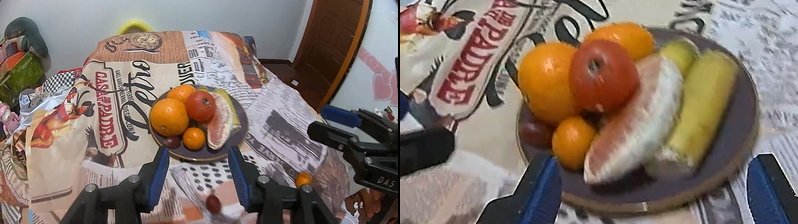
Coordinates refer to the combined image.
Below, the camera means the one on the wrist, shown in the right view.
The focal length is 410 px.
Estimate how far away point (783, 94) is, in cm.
34.0
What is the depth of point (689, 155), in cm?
26.7
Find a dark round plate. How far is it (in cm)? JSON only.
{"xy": [730, 149], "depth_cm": 28.5}
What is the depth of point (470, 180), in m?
0.295
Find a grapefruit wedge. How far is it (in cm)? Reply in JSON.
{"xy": [641, 120], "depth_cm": 26.2}
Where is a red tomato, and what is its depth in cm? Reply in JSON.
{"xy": [604, 76], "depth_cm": 26.5}
